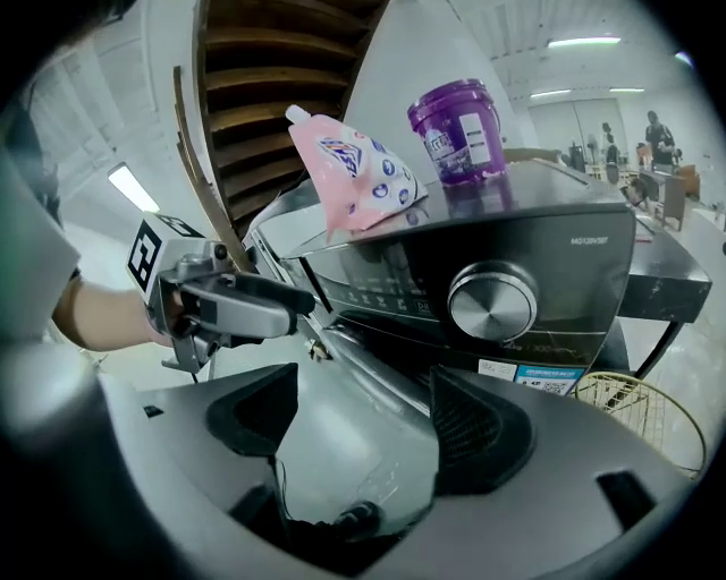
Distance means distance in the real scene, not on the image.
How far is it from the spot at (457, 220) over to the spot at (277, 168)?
177.7 cm.
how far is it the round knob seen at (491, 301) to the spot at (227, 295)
18.1 cm.
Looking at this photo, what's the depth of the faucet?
Faucet not visible.
